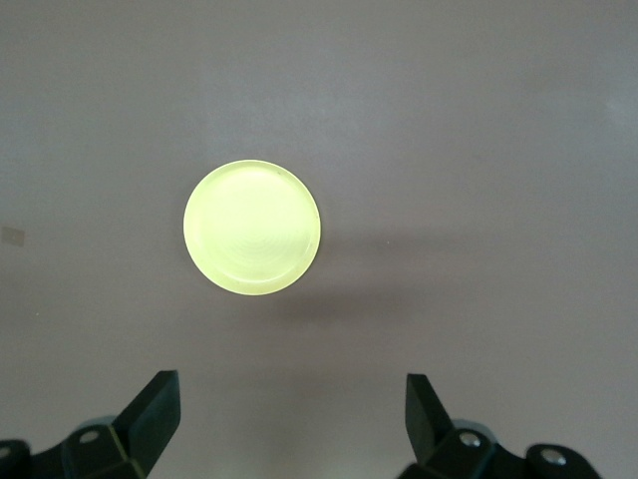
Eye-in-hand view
Question: The surface at x=334, y=211 and the surface at x=513, y=95: distance, in inches? Format: JSON
Answer: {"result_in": 11.3}

Question: The surface at x=415, y=299 and the surface at x=97, y=464: distance, in inches? Format: JSON
Answer: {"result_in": 19.9}

Question: The surface at x=54, y=113 and the surface at x=132, y=34: distance, in inches? Format: JSON
Answer: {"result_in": 5.8}

